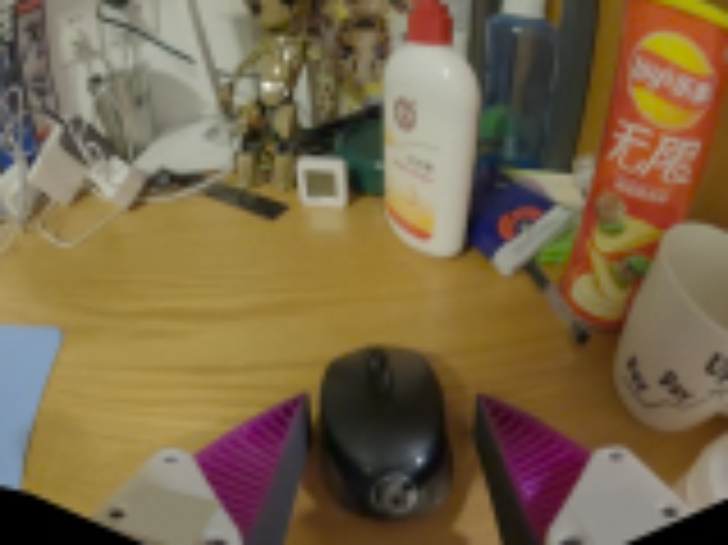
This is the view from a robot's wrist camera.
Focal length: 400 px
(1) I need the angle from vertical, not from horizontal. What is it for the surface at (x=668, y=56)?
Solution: approx. 2°
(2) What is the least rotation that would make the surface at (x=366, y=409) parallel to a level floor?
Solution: approx. 10°
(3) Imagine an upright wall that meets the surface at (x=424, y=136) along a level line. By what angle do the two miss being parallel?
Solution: approx. 1°
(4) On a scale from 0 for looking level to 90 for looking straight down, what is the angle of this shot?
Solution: approx. 43°
